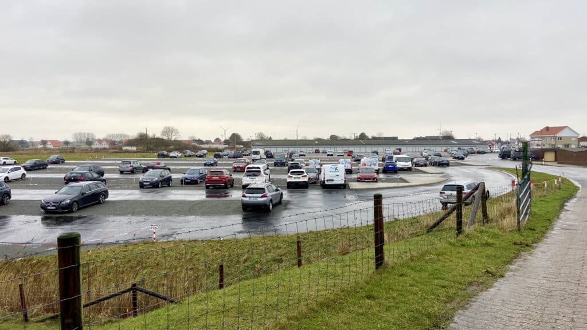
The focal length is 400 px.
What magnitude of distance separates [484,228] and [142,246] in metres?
11.5

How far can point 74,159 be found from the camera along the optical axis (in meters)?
77.1

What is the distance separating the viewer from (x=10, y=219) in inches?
804

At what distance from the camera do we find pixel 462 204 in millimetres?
10859

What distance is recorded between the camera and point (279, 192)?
2417 cm

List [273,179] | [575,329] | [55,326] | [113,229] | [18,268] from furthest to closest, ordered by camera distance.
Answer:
[273,179] → [113,229] → [18,268] → [55,326] → [575,329]

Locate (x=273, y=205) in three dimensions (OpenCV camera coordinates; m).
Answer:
(-1.18, 2.37, 23.17)

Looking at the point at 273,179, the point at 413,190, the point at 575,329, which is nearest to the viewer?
the point at 575,329

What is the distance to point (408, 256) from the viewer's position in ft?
29.5

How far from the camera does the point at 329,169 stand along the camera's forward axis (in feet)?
108

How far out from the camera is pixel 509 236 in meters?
11.2

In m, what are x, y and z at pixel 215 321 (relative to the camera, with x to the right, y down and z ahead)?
(-1.11, 2.23, 5.73)

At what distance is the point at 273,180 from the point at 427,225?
2817 centimetres

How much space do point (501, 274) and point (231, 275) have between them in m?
7.25

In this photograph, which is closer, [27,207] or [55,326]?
[55,326]

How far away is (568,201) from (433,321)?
19.2 m

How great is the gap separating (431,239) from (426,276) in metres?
4.13

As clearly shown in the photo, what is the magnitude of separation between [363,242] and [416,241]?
2465mm

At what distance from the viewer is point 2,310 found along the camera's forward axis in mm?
9117

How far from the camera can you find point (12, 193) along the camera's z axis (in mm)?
29922

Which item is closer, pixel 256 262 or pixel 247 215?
pixel 256 262

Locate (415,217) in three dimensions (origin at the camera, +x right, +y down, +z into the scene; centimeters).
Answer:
(523, 228, 1723)

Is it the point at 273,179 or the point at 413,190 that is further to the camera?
the point at 273,179
